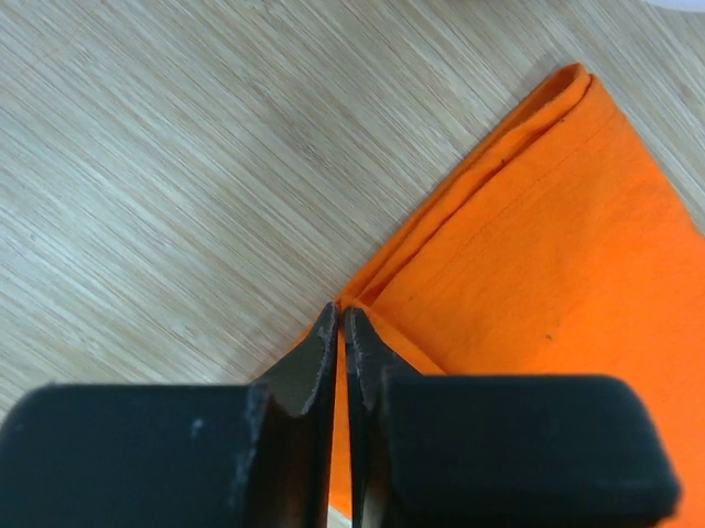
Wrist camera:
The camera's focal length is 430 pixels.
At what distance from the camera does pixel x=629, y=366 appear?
~0.206 m
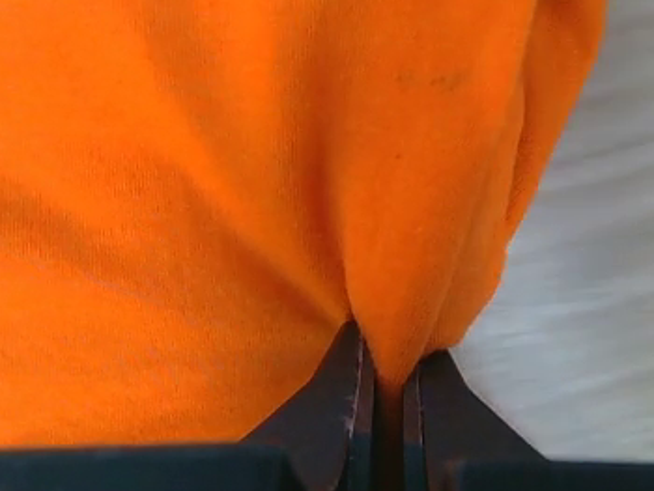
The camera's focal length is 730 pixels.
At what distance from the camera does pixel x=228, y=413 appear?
~0.150 m
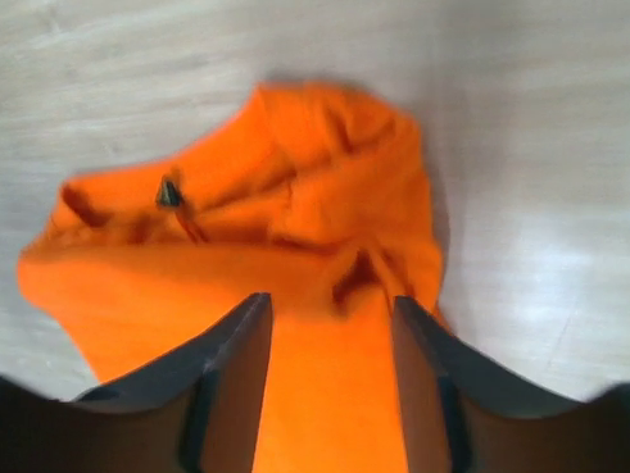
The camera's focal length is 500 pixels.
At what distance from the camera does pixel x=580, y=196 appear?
~0.165 m
